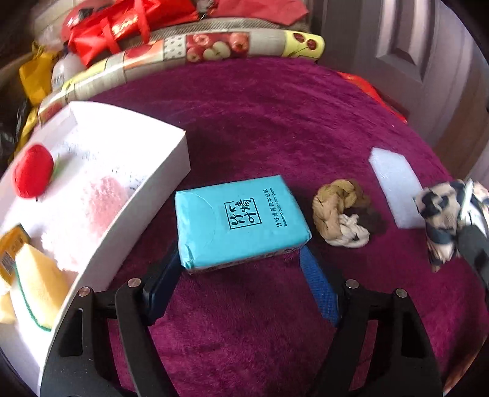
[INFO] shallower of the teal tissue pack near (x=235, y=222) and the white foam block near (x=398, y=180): The teal tissue pack.
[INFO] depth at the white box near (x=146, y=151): 6.0 inches.
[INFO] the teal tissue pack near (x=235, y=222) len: 2.8 inches.
